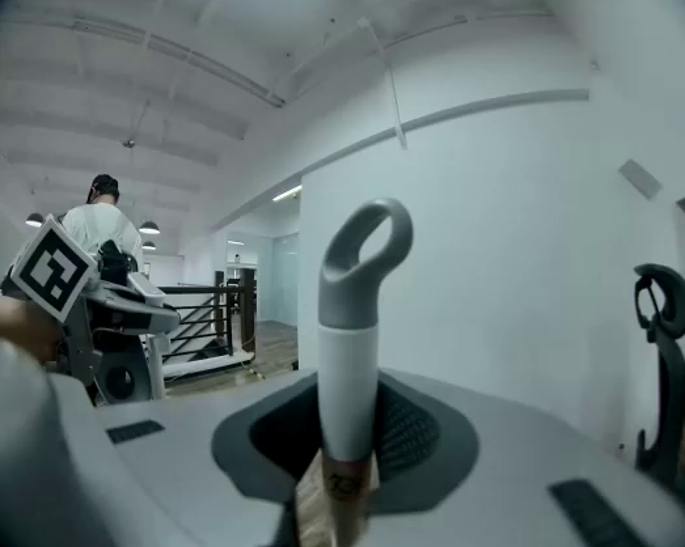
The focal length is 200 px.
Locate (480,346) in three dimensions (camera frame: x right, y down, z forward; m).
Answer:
(0.691, 0.374, 0.844)

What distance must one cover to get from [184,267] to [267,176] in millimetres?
5932

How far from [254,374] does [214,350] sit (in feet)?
3.640

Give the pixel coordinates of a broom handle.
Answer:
(352, 377)

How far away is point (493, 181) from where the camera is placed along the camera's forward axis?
813 millimetres

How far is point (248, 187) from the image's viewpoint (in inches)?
94.71

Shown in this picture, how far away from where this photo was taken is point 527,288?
2.358 ft

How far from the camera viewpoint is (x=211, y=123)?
7.555 ft

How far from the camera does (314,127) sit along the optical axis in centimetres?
162.2

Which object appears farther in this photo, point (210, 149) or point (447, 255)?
point (210, 149)

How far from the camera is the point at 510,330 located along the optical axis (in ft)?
2.486

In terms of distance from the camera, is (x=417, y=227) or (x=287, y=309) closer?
(x=417, y=227)

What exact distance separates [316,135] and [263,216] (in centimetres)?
397.4

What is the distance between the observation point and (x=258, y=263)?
514.7 centimetres

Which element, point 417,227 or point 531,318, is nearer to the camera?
point 531,318

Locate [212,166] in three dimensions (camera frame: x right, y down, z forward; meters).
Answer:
(-2.805, -2.261, 3.508)

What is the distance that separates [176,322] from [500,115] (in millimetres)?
1567

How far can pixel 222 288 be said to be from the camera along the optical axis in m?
2.237
